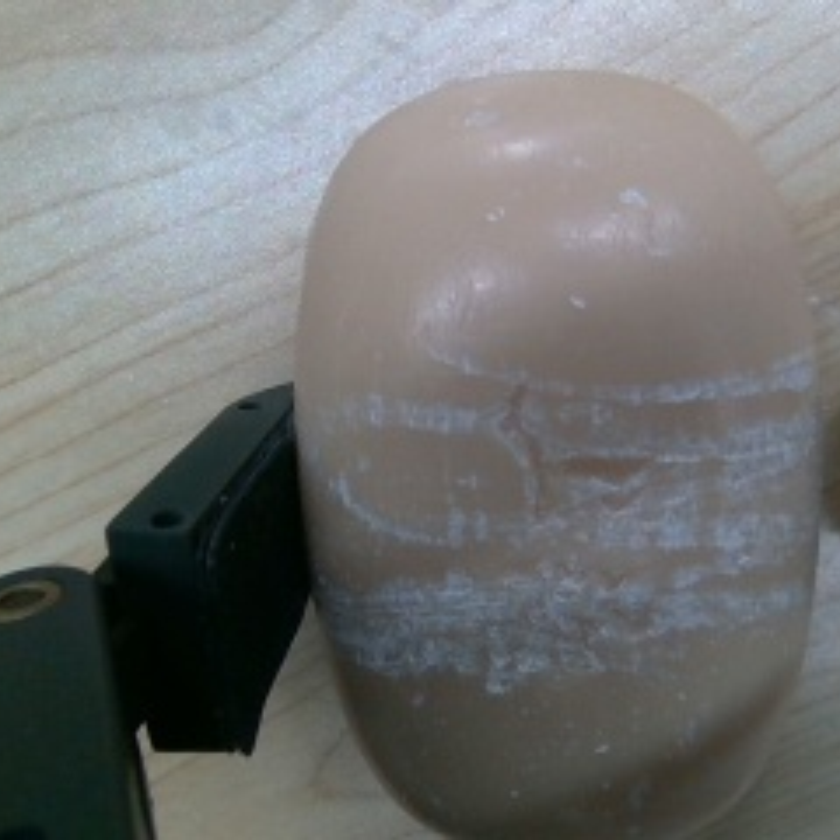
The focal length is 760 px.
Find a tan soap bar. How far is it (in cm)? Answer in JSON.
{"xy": [558, 376], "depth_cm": 6.4}
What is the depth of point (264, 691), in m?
0.07
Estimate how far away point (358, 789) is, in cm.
11.5
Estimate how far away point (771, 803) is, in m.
0.11
